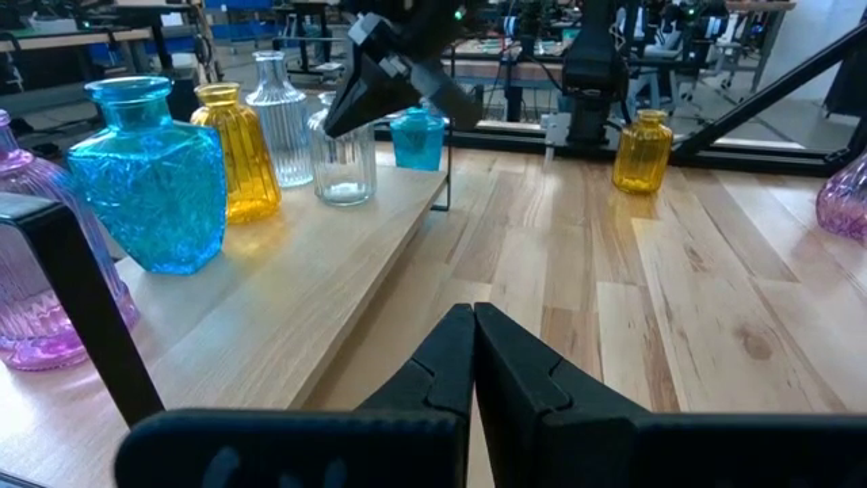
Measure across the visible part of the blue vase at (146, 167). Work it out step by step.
True size: about 12.9 cm
Edges: (146, 77), (146, 270)
Size in pixels = 270 - 77 = 193 px
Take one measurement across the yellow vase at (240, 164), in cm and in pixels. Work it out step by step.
True size: about 11.3 cm
Edges: (211, 85), (260, 217)
Size in pixels = sqrt((260 - 211)^2 + (217 - 85)^2) = 141 px
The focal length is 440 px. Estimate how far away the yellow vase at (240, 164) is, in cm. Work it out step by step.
Distance = focal length * true size / size in pixels = 440 * 11.3 / 141 = 35.3 cm
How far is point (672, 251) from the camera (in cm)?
43.2
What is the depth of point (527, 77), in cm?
161.5
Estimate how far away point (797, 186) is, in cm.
58.2
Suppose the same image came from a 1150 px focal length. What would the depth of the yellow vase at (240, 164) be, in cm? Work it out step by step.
Distance = focal length * true size / size in pixels = 1150 * 11.3 / 141 = 92.2 cm
